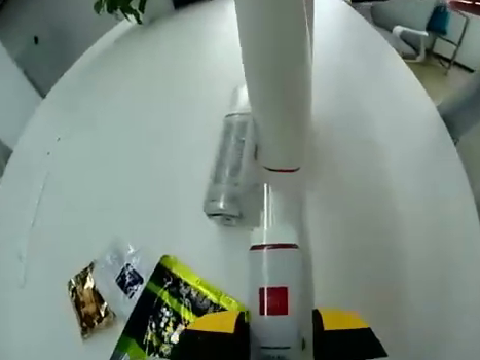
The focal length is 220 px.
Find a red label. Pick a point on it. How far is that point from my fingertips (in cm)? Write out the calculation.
Where the fingertips would meet: at (261, 296), depth ≈ 12.4 cm
Red label: at (273, 298), depth ≈ 10.3 cm
Ahead = object depth - fingertip depth = 10.3 - 12.4 = -2.1 cm
Right of the fingertips ≈ 0.7 cm
Down from the fingertips ≈ -0.7 cm
Total distance = √(ahead² + right² + down²) = √((-2.1)² + 0.7² + (-0.7)²) = 2.3 cm
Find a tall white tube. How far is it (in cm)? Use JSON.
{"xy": [273, 34], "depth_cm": 5.0}
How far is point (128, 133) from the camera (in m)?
0.211
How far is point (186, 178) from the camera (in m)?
0.175
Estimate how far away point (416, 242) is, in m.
0.135
